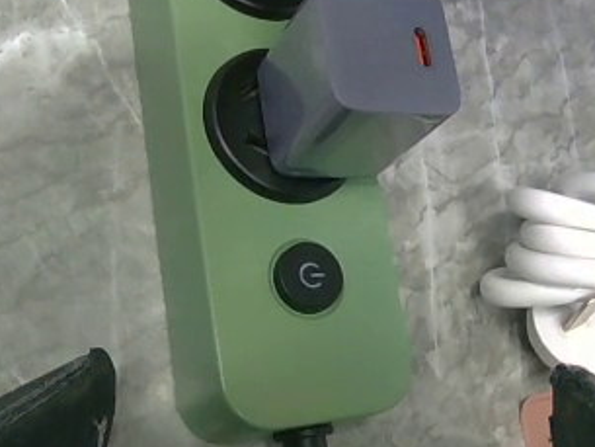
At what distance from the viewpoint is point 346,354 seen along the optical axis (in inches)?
6.40

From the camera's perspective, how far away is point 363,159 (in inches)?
6.43

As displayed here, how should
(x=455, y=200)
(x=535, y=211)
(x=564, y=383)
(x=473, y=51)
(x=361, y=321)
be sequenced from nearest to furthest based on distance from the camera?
(x=564, y=383) → (x=361, y=321) → (x=535, y=211) → (x=455, y=200) → (x=473, y=51)

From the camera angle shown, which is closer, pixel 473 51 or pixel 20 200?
pixel 20 200

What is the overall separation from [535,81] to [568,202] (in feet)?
0.266

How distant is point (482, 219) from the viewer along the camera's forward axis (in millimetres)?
229

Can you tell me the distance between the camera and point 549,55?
26.4 cm

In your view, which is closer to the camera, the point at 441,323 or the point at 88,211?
the point at 88,211

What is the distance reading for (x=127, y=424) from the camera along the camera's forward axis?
6.62 inches

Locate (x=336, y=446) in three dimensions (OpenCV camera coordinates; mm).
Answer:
(10, 55, 186)

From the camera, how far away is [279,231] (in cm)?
16.5

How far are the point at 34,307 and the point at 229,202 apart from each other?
48 mm

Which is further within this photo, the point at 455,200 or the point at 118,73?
the point at 455,200

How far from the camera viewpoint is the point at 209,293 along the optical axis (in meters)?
0.155

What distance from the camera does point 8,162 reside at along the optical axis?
0.578ft

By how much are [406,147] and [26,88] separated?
89mm

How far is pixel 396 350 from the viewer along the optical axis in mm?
168

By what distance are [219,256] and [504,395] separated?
0.101 meters

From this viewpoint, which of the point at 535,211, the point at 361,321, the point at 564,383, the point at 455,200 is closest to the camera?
the point at 564,383

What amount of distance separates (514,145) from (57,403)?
0.170 m

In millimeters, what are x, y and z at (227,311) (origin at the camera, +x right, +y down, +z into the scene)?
(-14, 18, 155)

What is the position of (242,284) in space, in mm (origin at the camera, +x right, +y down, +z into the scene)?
(-11, 13, 158)

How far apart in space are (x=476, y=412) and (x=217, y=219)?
9.6cm
